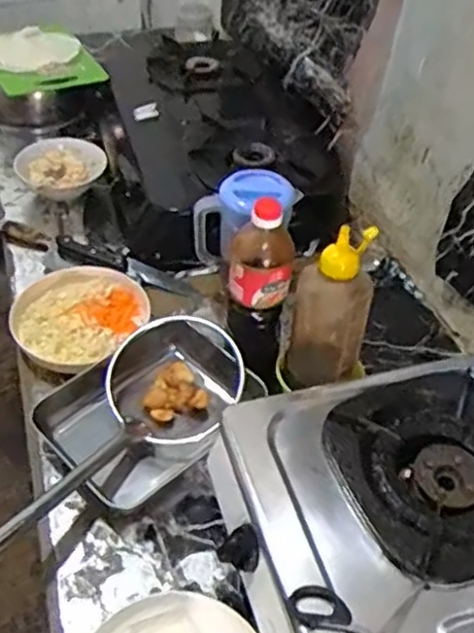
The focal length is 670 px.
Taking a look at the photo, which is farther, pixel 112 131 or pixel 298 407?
pixel 112 131

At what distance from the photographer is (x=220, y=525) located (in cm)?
75.5

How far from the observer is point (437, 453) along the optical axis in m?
0.71

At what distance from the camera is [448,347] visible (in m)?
0.95

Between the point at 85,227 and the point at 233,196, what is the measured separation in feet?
1.06

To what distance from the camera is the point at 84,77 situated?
1221mm

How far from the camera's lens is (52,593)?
67.4 centimetres

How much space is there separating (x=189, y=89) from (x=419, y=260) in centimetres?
50.3

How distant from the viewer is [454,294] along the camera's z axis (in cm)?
95.0

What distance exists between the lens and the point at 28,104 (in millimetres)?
1217

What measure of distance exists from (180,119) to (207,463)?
695 mm

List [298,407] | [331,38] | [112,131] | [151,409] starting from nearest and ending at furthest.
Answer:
[298,407] → [151,409] → [331,38] → [112,131]

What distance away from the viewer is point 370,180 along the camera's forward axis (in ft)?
3.59

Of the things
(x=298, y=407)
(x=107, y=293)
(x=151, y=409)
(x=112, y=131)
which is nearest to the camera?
(x=298, y=407)

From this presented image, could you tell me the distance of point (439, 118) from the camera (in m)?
0.90

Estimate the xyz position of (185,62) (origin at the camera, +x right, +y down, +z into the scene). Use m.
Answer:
(-0.098, -0.480, 1.256)

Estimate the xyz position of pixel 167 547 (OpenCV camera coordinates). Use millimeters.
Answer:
(-76, 252, 733)

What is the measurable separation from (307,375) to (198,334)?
171mm

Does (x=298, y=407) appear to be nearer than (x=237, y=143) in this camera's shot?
Yes

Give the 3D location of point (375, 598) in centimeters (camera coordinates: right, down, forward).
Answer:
(11.9, 24.2, 58.6)

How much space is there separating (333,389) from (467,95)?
41.0 centimetres

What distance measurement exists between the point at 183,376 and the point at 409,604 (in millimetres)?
392

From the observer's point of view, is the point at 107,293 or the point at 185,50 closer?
the point at 107,293
